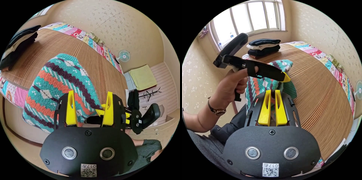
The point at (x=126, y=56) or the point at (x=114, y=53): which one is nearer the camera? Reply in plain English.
In the comparison between the point at (x=126, y=56) and the point at (x=114, y=53), the closer to the camera is the point at (x=126, y=56).
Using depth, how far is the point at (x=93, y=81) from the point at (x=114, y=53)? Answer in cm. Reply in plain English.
The vector from the point at (x=93, y=81) to the point at (x=114, y=53) has a length of 160.0 cm.
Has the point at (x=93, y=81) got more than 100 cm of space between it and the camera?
no
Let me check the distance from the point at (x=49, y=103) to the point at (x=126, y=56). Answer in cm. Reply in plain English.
The point at (x=126, y=56) lies at a distance from the point at (x=49, y=103) of about 184.7 cm.
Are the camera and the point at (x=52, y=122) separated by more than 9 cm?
yes
